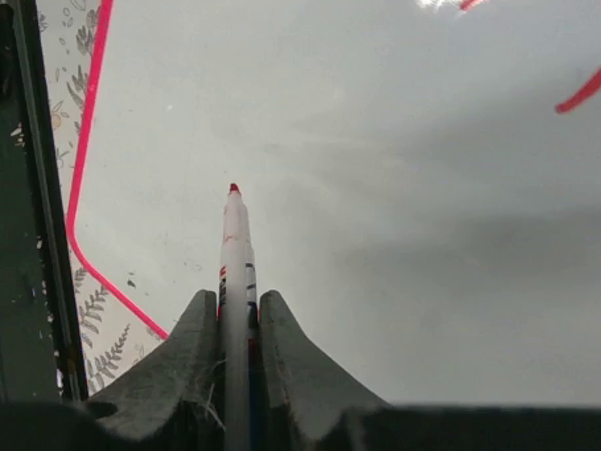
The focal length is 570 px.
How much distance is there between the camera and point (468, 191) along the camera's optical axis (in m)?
0.187

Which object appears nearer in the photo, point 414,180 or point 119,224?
point 414,180

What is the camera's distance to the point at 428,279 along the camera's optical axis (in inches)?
8.09

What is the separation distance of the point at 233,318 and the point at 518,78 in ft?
0.350

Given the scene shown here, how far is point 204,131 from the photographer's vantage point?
0.232 meters

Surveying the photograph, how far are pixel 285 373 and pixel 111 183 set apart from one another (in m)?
0.216

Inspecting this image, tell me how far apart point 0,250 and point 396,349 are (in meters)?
0.277

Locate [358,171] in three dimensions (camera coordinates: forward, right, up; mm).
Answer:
(202, 19, 19)

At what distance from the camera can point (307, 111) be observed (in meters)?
0.203

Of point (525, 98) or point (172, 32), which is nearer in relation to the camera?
point (525, 98)

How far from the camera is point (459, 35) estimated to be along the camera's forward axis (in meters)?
0.169

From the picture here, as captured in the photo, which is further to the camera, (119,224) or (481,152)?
(119,224)

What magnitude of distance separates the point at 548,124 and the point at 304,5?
8.3 cm

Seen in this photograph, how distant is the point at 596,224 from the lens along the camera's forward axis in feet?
0.568

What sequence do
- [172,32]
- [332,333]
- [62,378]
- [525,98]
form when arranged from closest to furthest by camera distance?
1. [525,98]
2. [172,32]
3. [332,333]
4. [62,378]

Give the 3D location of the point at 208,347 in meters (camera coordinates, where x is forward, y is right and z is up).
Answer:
(0.100, -0.017, -0.022)

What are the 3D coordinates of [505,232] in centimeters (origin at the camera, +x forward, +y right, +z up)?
(18.6, 6.3, -0.2)

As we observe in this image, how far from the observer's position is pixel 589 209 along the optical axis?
17.2 cm

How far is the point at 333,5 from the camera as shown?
18.3 centimetres

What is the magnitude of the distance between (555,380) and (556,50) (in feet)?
0.345

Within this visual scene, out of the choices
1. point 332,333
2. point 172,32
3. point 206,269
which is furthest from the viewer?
point 206,269

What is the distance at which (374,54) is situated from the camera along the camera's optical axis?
183mm

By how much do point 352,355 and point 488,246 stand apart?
7.9cm
